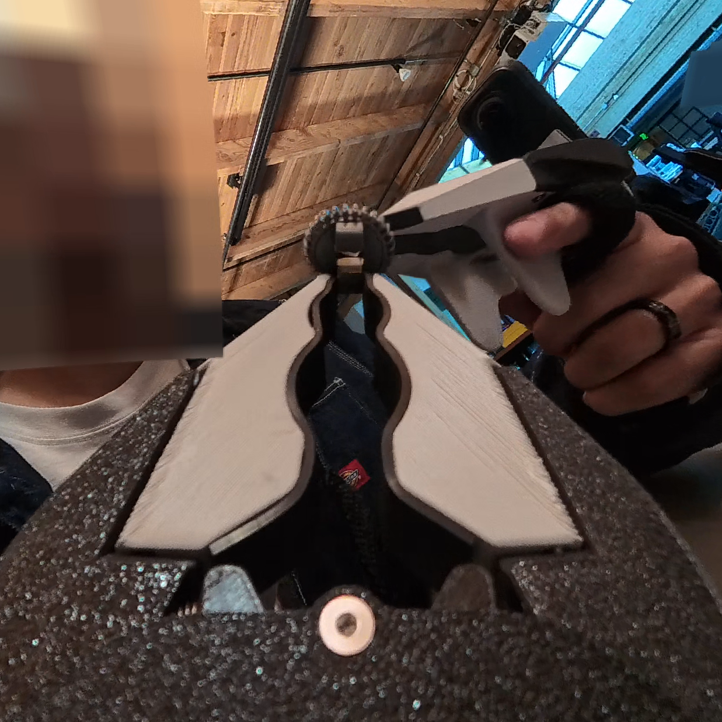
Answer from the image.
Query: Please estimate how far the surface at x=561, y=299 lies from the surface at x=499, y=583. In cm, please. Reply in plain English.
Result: Roughly 13.5 cm in a straight line.
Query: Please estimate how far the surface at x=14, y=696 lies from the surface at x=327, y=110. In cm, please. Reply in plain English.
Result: Roughly 499.7 cm in a straight line.
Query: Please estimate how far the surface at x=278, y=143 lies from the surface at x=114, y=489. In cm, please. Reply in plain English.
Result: Roughly 448.9 cm in a straight line.
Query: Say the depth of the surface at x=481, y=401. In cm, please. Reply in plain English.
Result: About 8.8 cm.
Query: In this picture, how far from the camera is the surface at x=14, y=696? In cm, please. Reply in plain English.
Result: Close to 5.2 cm.
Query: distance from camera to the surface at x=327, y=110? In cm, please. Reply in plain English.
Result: Close to 436.9 cm.
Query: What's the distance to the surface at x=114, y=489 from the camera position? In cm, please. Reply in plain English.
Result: The depth is 7.2 cm.
